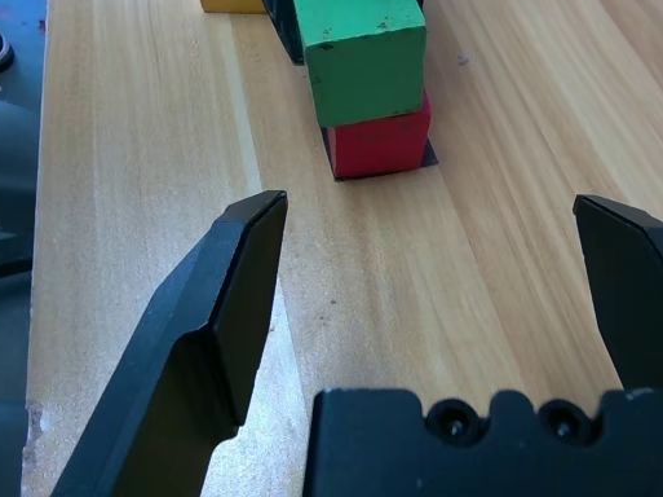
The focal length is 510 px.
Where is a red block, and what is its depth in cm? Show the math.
Position in the image: (379, 146)
Edges: (332, 164), (430, 125)
Span in the image = sqrt((430 - 332)^2 + (164 - 125)^2) = 105 px
Physical span: about 4.4 cm
Distance from the camera = focal length * physical span / span in the image = 510 * 4.4 / 105 = 21.4 cm
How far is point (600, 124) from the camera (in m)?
0.258
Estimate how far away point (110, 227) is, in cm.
20.7
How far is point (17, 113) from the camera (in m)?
0.408
